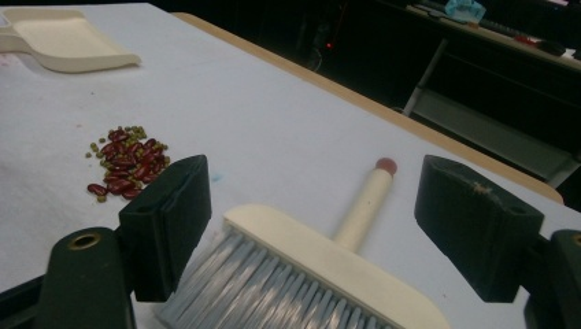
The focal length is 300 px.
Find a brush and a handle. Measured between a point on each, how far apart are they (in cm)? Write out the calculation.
Brush: at (277, 277), depth ≈ 20.1 cm
Handle: at (358, 221), depth ≈ 25.9 cm
Gap in the image plane ≈ 7.3 cm
Depth gap = 25.9 - 20.1 = 5.8 cm
Straight-line distance = √(gap in the image plane² + depth gap²) = √(7.3² + 5.8²) = 9.3 cm
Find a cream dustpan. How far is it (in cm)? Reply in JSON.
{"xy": [54, 34], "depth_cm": 39.7}
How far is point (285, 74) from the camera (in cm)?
48.1
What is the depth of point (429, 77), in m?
1.54
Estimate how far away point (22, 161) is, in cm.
22.7
